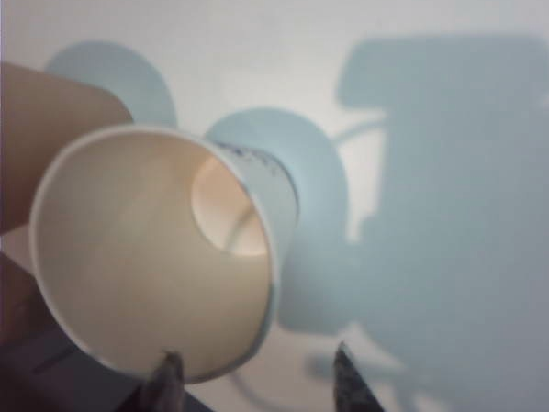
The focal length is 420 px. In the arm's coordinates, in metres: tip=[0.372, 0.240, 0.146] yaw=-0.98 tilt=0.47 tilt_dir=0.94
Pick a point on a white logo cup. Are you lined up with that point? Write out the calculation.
White logo cup: at (165, 257)
Where the gripper would land: (278, 320)
Error right in the picture ≈ -0.059 m
Error up in the picture ≈ 0.001 m
Picture right, in the arm's axes = (cos(yaw), sin(yaw)) = (cos(-0.98), sin(-0.98)) = (0.557, -0.830)
Picture up, in the arm's axes = (-sin(yaw), cos(yaw)) = (0.830, 0.557)
Move = error right × picture right + error up × picture up = -0.059 × (0.557, -0.830) + 0.001 × (0.830, 0.557) = (-0.032, 0.050) m
New position = tip + move = (0.372, 0.240) + (-0.032, 0.050) = (0.340, 0.290) m
Distance to move = √((-0.032)² + 0.050²) = 0.059 m
Lined up (within 0.02 m)? 0.059 ≥ 0.02, so no
